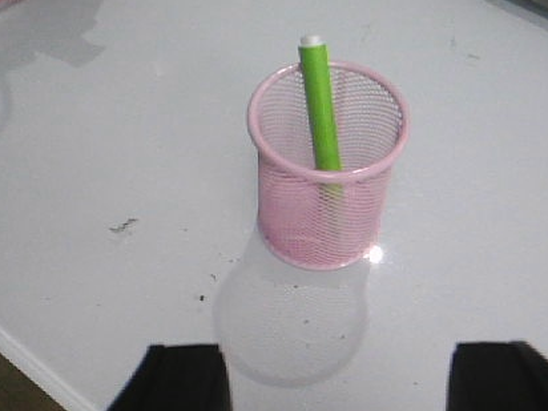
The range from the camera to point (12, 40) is 54.0cm.
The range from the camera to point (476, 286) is 40.8cm.
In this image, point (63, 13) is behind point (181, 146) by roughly 8.4cm.
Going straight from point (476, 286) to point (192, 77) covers 26.8cm.
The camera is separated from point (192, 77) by 51.8cm.
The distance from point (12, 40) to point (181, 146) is 17.6cm.
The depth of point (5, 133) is 48.1cm.
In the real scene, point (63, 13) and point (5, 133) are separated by 13.4cm, point to point.
